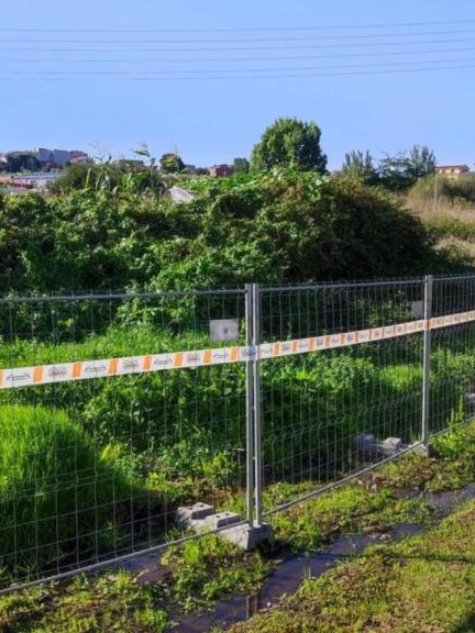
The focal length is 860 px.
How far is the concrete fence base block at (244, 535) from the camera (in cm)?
536.3
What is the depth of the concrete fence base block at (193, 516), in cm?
579.3
